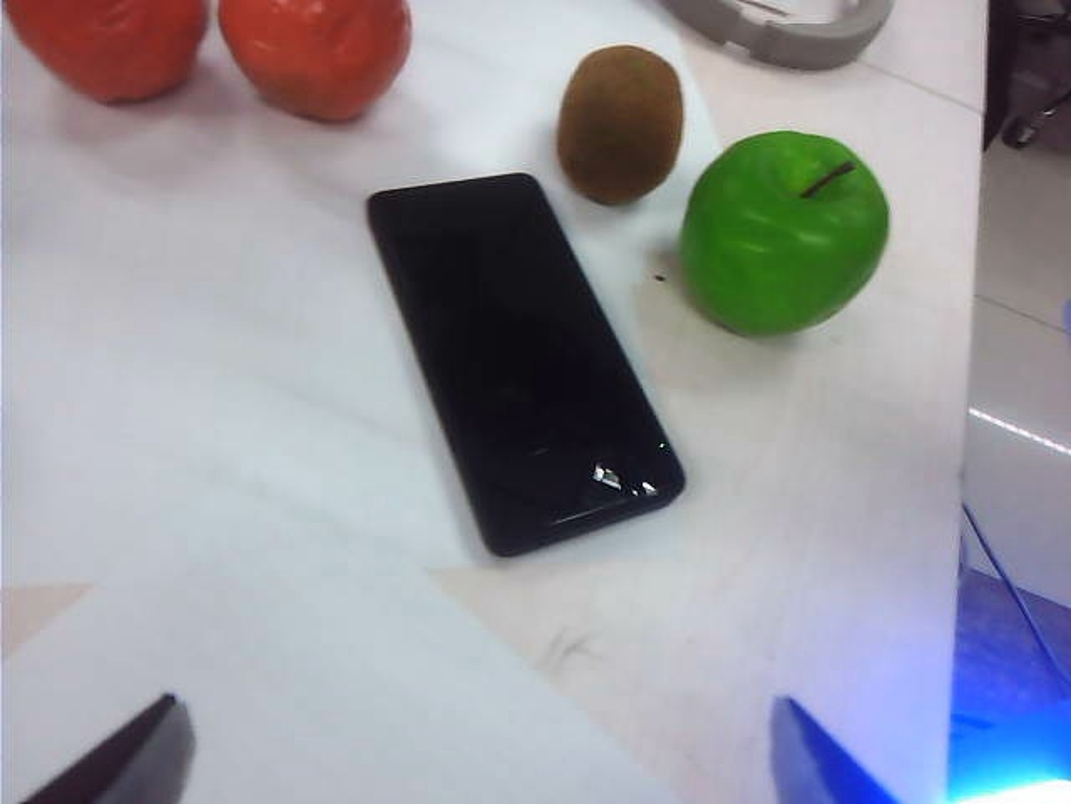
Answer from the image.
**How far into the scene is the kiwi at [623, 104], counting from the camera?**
32.5 centimetres.

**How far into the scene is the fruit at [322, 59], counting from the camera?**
30.7 centimetres.

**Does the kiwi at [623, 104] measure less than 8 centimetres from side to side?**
Yes.

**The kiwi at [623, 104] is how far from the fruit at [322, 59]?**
12.5 centimetres.

